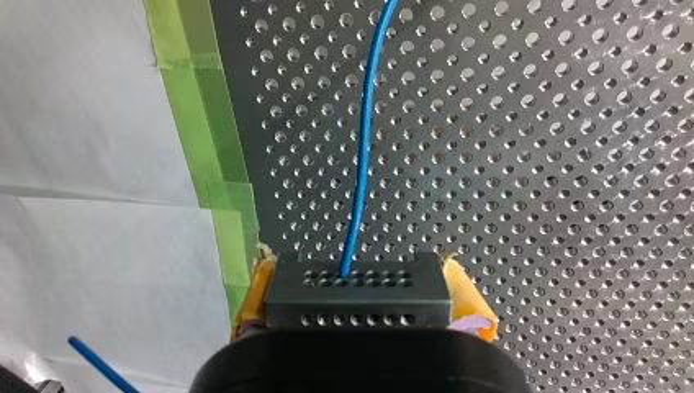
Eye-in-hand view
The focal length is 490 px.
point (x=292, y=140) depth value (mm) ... 380
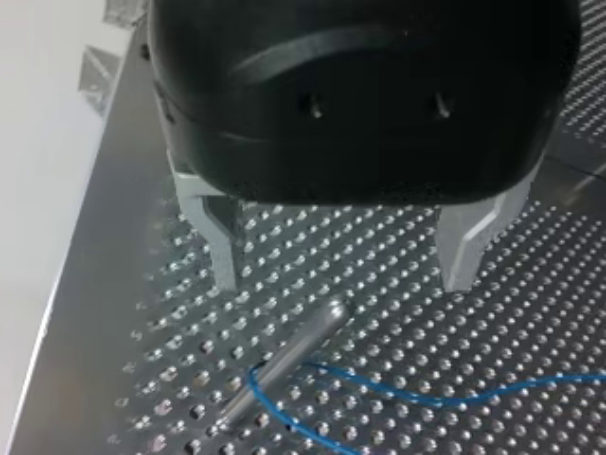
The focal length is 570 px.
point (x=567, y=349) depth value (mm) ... 484
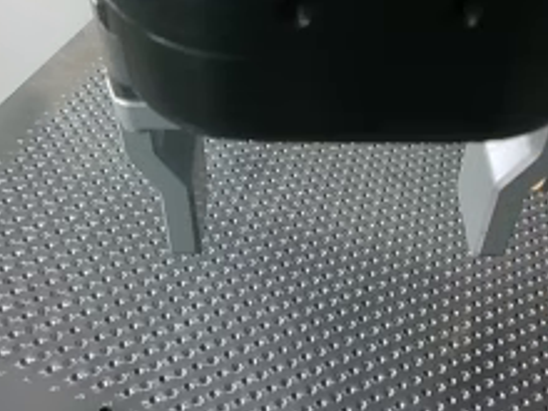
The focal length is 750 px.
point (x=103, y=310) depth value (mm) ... 615
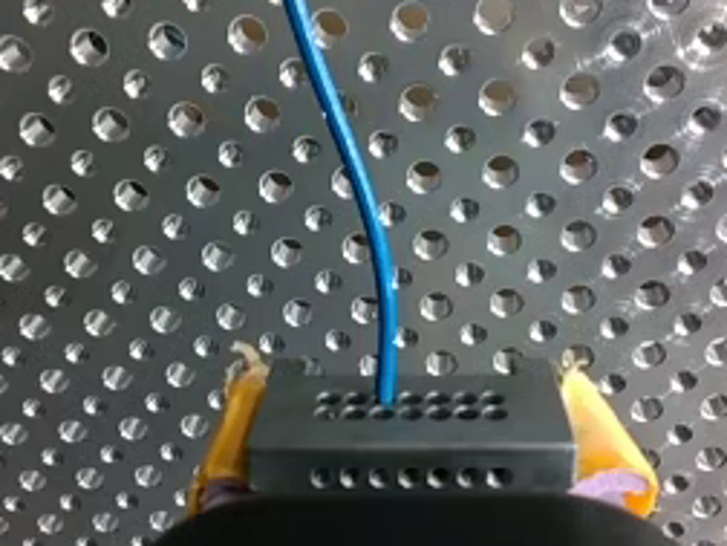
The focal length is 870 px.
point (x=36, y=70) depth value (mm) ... 224
